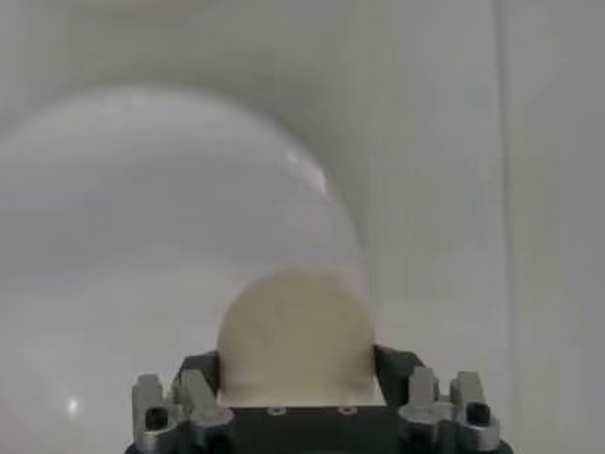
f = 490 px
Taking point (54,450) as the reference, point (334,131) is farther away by 8.9 centimetres.
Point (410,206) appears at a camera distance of 42.9 centimetres.
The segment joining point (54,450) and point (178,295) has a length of 13.6 centimetres.
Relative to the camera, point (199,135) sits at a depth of 36.2 centimetres.
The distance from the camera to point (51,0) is 34.8 centimetres.
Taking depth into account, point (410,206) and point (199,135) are 18.9 centimetres apart.
